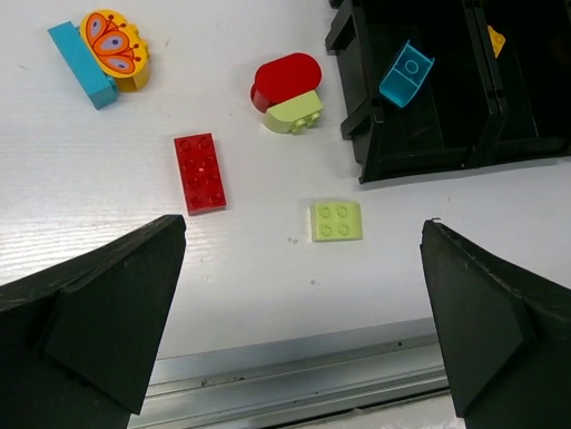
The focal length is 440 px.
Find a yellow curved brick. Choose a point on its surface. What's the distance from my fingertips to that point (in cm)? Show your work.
Where the fingertips would meet: pixel (300, 228), depth: about 14.9 cm
Yellow curved brick: pixel (299, 113), depth: about 38.1 cm
Ahead = object depth - fingertip depth = 38.1 - 14.9 = 23.2 cm
Right of the fingertips: about -1.0 cm
Down from the fingertips: about -7.4 cm
Straight-line distance = sqrt(ahead^2 + right^2 + down^2) = sqrt(23.2^2 + (-1.0)^2 + (-7.4)^2) = 24.4 cm
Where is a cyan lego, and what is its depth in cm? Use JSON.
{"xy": [99, 86], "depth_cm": 34.2}
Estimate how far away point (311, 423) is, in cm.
36.0
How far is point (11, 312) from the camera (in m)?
0.067
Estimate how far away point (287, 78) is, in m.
0.385
